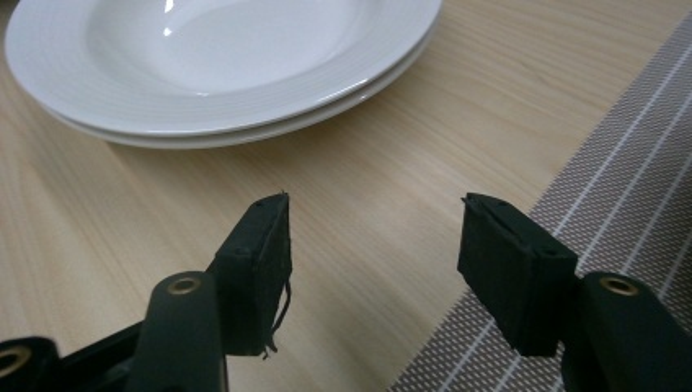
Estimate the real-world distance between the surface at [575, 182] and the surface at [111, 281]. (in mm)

Best guess: 198 mm.

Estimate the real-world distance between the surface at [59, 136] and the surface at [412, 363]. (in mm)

Best guess: 206 mm.

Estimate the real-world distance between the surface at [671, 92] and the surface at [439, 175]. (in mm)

Best guess: 133 mm.

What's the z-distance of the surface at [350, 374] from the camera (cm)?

11.9 cm, roughly.

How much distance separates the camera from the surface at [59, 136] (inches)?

Close to 7.3 in.

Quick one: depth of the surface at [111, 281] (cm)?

It's 14.1 cm away.

